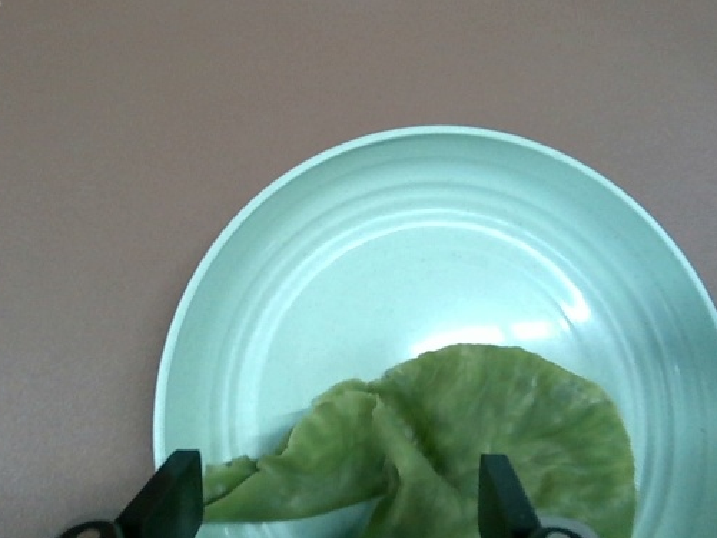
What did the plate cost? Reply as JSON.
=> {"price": null, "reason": "can't tell from the photo"}
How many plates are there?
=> One plate
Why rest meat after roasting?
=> Resting lets the juices settle so the meat stays moist when it's cut.
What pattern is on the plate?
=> Concentric ring ridges
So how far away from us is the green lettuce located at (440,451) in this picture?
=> 18.2 centimeters
